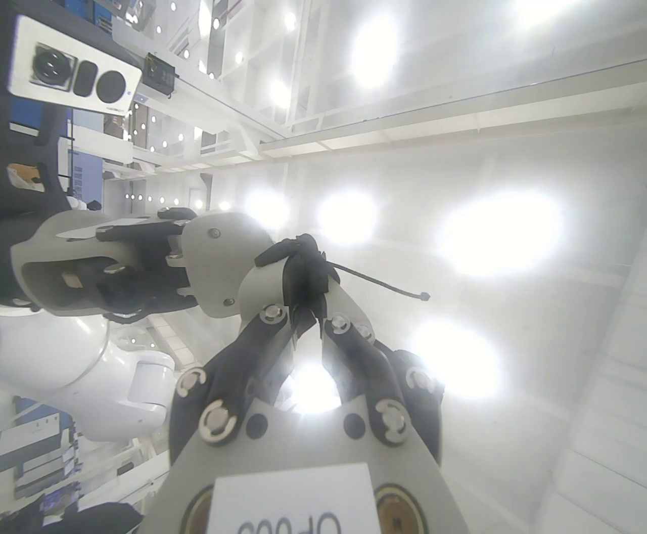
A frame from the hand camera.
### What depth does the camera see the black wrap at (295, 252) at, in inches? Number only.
4.6

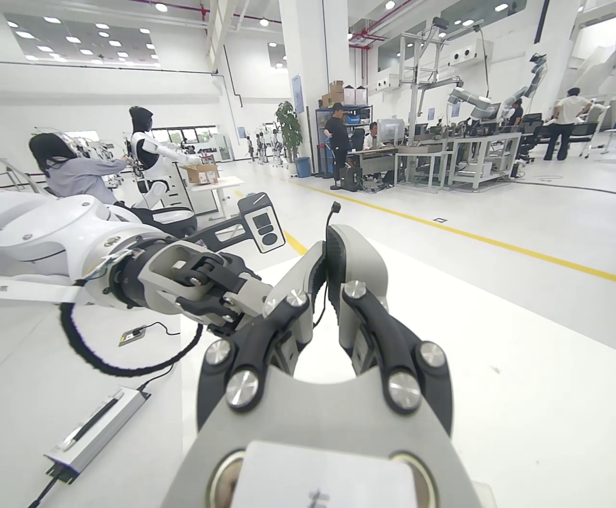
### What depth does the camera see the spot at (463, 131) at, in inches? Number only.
135.7

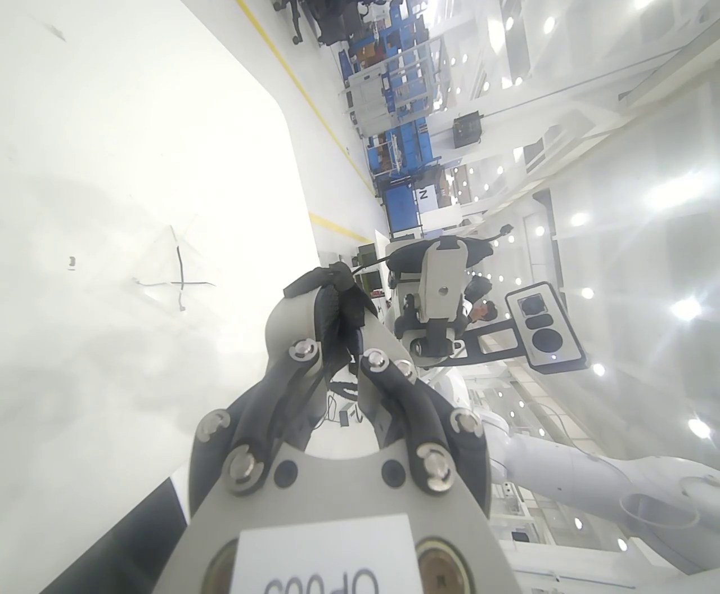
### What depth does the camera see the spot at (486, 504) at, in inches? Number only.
2.4

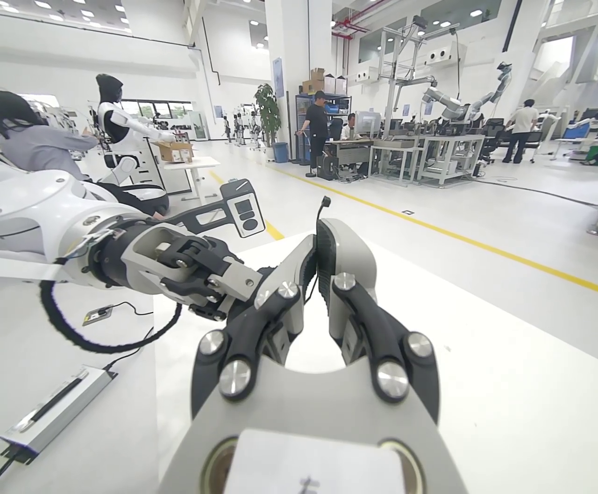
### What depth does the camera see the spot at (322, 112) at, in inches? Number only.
150.3

